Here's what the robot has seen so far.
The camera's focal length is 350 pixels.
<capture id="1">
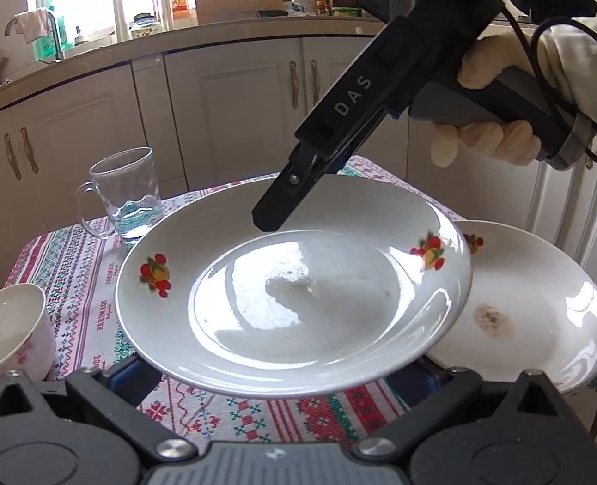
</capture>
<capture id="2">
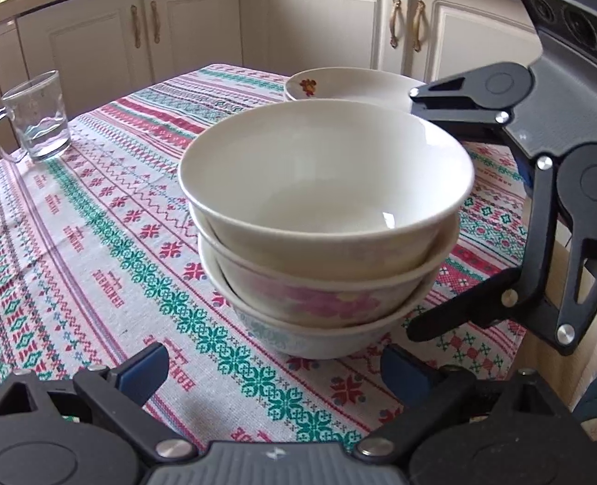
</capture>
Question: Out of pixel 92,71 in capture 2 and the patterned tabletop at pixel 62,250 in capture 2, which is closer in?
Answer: the patterned tabletop at pixel 62,250 in capture 2

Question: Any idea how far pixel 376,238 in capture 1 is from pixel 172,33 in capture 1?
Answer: 0.795 m

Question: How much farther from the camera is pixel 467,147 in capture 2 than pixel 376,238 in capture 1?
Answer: 0.124 m

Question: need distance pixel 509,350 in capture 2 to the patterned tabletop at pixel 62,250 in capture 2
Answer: 0.307 m

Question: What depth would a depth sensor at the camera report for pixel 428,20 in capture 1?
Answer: 0.131 m

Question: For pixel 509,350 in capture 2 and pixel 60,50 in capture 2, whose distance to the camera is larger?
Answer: pixel 60,50 in capture 2

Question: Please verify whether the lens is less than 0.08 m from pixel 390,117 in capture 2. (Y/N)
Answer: N

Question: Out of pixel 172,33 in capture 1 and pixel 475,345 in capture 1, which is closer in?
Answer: pixel 475,345 in capture 1

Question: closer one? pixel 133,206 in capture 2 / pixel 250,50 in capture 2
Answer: pixel 133,206 in capture 2

